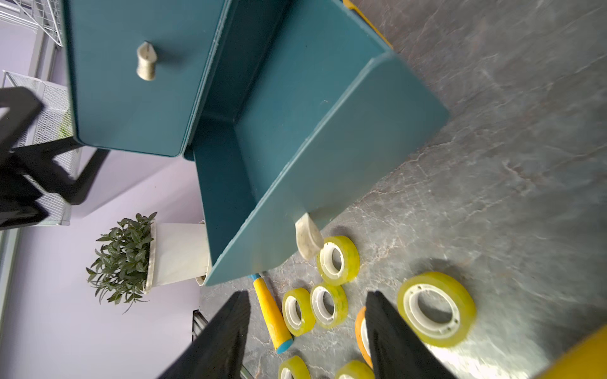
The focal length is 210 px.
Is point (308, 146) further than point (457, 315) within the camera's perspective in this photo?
No

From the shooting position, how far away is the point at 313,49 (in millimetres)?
177

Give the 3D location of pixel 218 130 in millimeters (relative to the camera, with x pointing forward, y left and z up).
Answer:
(252, 102, 60)

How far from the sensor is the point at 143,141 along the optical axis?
0.191 metres

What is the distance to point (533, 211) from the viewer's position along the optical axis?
13.0 cm

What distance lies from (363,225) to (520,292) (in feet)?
0.384

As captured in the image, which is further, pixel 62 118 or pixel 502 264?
pixel 62 118

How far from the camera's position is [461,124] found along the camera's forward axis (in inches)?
6.38

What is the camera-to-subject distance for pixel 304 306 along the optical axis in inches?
10.27

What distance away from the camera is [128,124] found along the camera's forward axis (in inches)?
6.88

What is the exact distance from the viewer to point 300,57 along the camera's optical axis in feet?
0.611

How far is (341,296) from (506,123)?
19.7 centimetres

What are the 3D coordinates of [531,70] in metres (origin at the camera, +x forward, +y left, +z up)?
(0.136, -0.145, 0.068)

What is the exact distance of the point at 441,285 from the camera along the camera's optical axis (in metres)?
0.150

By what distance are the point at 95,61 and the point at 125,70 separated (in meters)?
0.015

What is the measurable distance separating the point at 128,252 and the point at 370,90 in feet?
1.835

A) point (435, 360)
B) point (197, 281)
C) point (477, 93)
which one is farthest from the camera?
point (197, 281)
